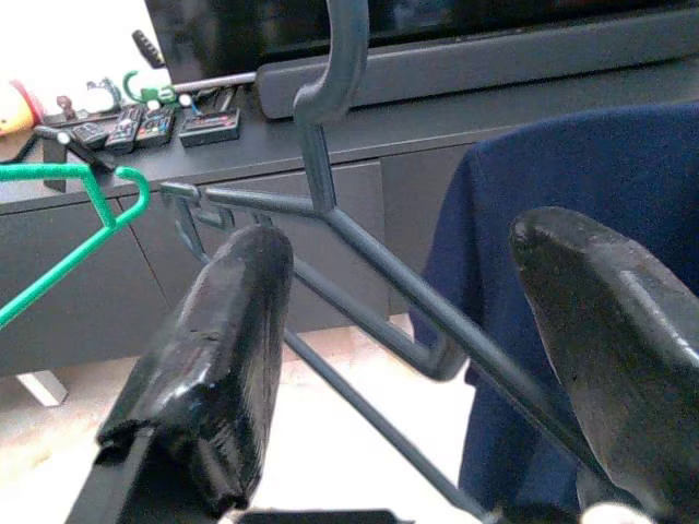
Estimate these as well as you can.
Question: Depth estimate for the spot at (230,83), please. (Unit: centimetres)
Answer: Around 87.1 centimetres.

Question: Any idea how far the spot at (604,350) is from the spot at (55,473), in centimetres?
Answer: Around 128.0 centimetres.

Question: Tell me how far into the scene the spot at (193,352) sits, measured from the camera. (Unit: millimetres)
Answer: Around 58 millimetres.

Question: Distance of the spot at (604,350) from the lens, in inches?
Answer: Around 2.7 inches.

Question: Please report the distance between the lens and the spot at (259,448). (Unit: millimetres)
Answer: Around 71 millimetres.

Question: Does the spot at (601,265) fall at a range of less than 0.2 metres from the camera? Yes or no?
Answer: Yes.

